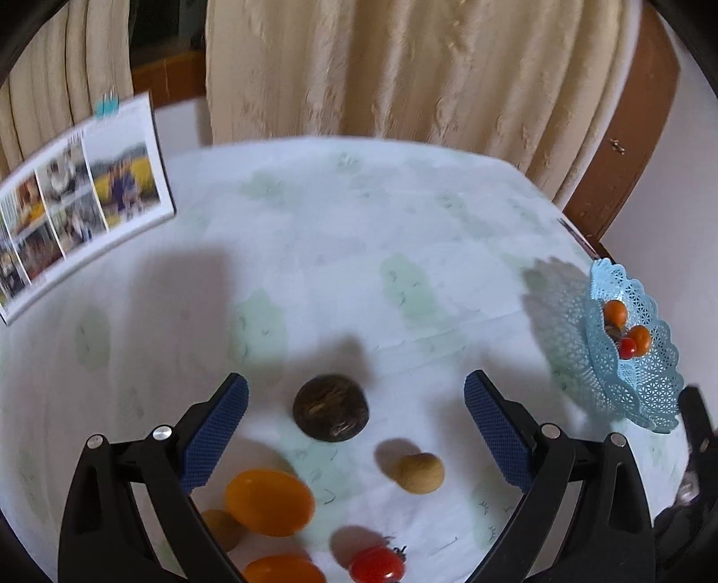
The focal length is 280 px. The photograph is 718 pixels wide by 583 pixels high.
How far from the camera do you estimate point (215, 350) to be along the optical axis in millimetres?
169

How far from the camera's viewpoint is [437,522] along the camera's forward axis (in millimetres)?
119

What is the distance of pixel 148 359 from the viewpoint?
6.01 inches

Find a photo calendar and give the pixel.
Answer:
(81, 193)

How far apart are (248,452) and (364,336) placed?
0.111m

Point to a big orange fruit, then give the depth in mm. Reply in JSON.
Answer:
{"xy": [269, 502], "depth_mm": 96}

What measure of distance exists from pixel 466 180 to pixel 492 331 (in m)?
0.266

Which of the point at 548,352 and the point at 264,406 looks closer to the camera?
the point at 264,406

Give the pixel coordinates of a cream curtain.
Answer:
(404, 72)

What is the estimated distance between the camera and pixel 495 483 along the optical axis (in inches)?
5.29

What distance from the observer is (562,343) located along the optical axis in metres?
0.212

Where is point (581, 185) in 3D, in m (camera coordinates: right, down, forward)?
(1.224, -0.598, 1.040)

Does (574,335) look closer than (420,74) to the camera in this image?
Yes

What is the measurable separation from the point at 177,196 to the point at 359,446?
1.051 feet

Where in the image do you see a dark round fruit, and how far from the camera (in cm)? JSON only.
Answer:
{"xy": [331, 407], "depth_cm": 13.8}

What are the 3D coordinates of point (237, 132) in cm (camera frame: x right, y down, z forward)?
(-25.6, -35.0, 47.9)

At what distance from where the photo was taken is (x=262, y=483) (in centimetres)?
10.3

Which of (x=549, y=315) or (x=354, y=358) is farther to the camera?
(x=549, y=315)

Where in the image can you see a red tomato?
(377, 565)

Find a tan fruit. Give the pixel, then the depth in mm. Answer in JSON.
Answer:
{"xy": [421, 473], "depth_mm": 123}

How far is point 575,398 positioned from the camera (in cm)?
17.7

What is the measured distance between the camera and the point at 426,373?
0.591ft

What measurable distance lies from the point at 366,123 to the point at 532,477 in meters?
0.619
